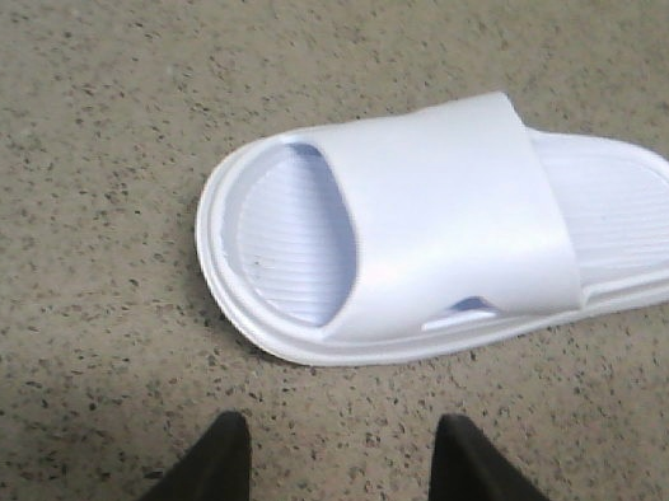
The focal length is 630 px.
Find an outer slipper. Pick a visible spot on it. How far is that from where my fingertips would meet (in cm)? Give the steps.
Where the fingertips would meet: pixel (344, 458), depth: about 11.6 cm
Outer slipper: pixel (449, 228), depth: about 21.3 cm
Ahead = object depth - fingertip depth = 21.3 - 11.6 = 9.7 cm
Right of the fingertips: about 3.5 cm
Down from the fingertips: about -5.1 cm
Distance = sqrt(ahead^2 + right^2 + down^2) = sqrt(9.7^2 + 3.5^2 + (-5.1)^2) = 11.5 cm
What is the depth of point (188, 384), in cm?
21.3
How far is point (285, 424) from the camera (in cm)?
21.8
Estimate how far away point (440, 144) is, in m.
0.226
